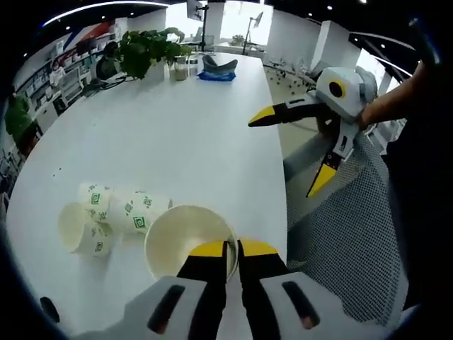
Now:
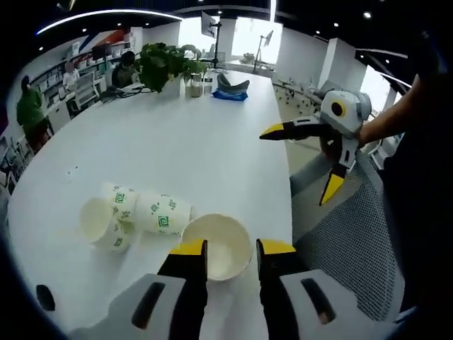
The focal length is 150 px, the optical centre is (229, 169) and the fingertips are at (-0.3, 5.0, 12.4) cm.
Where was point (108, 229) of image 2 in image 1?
[84, 235]
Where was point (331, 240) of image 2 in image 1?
[328, 229]
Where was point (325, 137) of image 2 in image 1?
[323, 117]
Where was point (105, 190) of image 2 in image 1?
[81, 191]
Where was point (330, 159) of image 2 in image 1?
[328, 141]
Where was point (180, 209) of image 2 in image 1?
[156, 206]
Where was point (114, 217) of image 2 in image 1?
[92, 220]
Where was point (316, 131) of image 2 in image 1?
[311, 111]
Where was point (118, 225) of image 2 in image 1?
[96, 229]
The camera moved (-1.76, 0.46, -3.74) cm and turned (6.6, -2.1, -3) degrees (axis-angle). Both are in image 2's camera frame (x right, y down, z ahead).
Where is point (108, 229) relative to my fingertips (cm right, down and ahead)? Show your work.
Match in image 1: (84, 235)
Lens distortion: too large to triangulate
Depth by eye: about 13.5 cm
Right of the camera: about -15.8 cm
Down from the camera: about 7.7 cm
From the fingertips = (right, down, depth) - fingertips = (-15.8, 7.7, 13.5) - (-0.3, 5.0, 12.4) = (-15.5, 2.7, 1.1) cm
Would the fingertips close on that exact spot? no
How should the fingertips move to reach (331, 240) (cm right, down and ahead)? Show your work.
Match in image 1: (328, 229)
Lens distortion: too large to triangulate
Depth by eye: about 20.8 cm
Right of the camera: about 18.9 cm
Down from the camera: about 13.2 cm
From the fingertips = (right, down, depth) - fingertips = (18.9, 13.2, 20.8) - (-0.3, 5.0, 12.4) = (19.2, 8.2, 8.4) cm
Would the fingertips close on that exact spot? no
